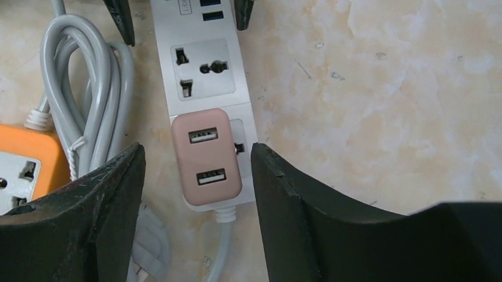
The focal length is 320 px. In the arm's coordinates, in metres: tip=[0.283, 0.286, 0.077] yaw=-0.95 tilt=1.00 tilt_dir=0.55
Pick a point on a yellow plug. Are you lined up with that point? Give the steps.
Yellow plug: at (15, 167)
Where the gripper would land if lowered straight down: (199, 151)
Error right in the image ≈ -0.098 m
Error up in the image ≈ -0.010 m
Image right, in the arm's axes = (cos(yaw), sin(yaw)) = (cos(-0.95), sin(-0.95)) = (0.582, -0.813)
Image up, in the arm's axes = (-sin(yaw), cos(yaw)) = (0.813, 0.582)
Move = error right × image right + error up × image up = -0.098 × (0.582, -0.813) + (-0.010) × (0.813, 0.582) = (-0.065, 0.074) m
Target = tip + move = (0.283, 0.286) + (-0.065, 0.074) = (0.218, 0.360) m
Length of the move = √((-0.065)² + 0.074²) = 0.098 m
Lined up (within 0.02 m)? 0.098 ≥ 0.02, so no
